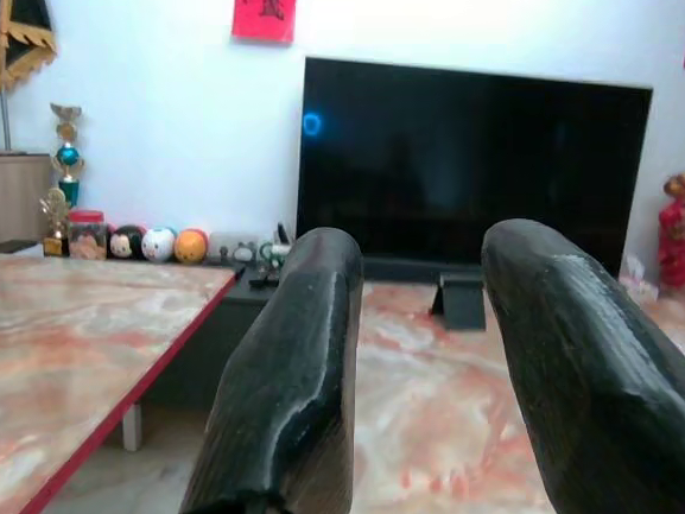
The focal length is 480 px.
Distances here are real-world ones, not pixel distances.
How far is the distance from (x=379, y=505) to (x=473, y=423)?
153 mm

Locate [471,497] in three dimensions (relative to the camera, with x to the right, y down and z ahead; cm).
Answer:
(9.9, 18.4, 36.7)

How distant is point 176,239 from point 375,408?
1.269m

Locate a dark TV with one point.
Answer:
(474, 164)

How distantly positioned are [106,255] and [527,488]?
148.1cm

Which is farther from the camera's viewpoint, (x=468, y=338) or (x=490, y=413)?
(x=468, y=338)

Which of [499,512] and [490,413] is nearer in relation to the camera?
[499,512]

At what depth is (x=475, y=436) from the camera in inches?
17.58

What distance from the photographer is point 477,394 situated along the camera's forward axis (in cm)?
52.4

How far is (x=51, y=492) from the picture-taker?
36.2 cm

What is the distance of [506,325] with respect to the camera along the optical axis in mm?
87

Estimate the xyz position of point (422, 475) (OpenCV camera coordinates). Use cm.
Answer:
(6.4, 17.7, 38.9)

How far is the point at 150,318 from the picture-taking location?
26.75 inches

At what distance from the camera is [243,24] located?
149.1cm

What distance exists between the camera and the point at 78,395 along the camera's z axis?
18.66 inches

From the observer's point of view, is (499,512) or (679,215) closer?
(499,512)

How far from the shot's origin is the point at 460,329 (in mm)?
709

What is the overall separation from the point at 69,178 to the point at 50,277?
878 millimetres
